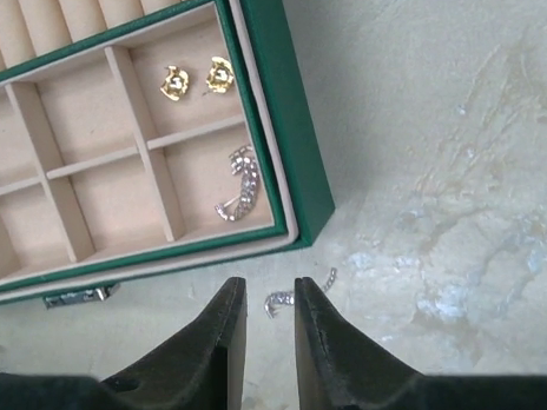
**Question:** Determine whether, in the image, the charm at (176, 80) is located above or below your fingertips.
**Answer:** above

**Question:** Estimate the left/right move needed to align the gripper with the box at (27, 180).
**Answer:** 0.105 m left

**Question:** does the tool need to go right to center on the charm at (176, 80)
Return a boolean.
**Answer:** false

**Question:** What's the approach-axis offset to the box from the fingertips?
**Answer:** 0.074 m

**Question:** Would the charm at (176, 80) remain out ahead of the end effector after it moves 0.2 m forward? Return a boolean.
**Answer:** false

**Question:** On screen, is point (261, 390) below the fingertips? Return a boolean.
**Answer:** true

